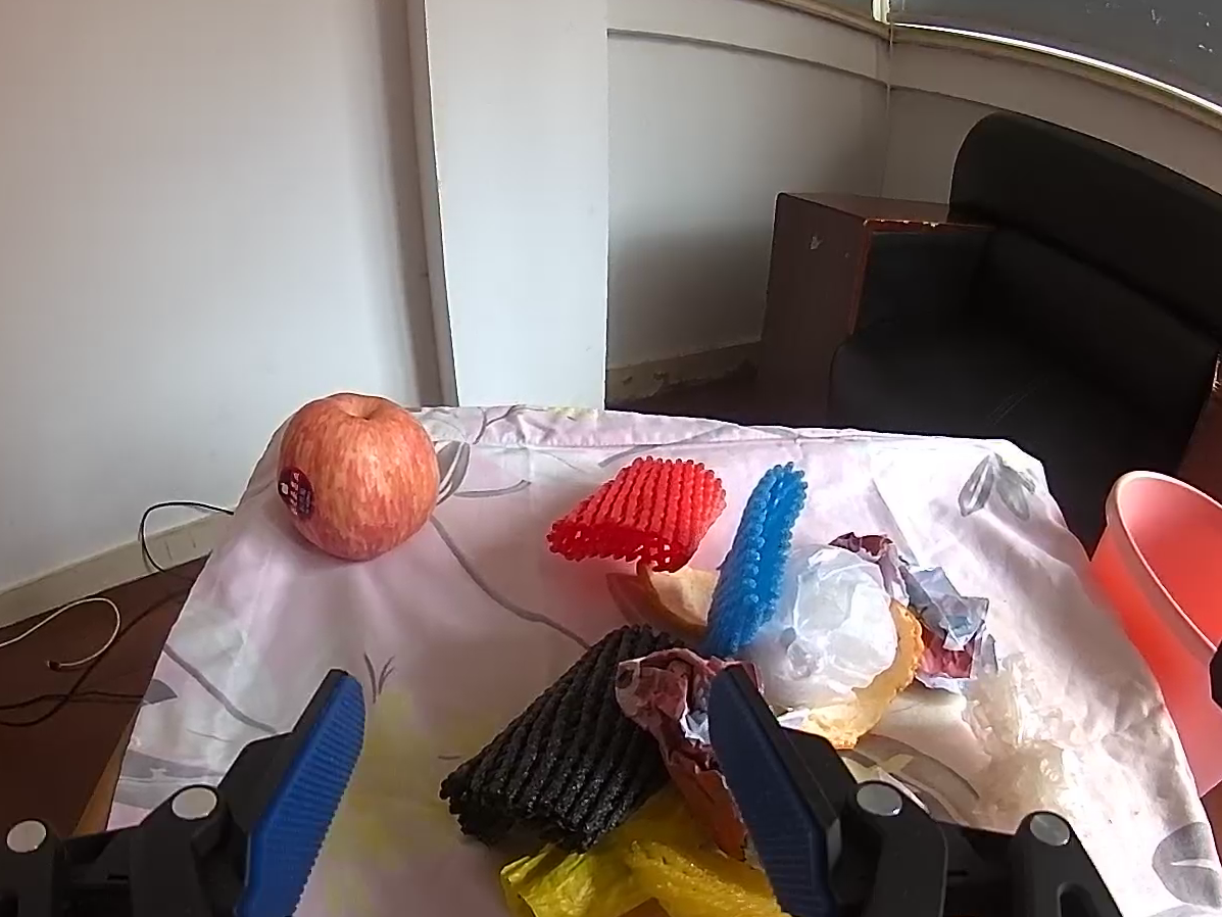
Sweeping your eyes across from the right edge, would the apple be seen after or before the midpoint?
after

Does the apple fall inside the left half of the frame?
yes

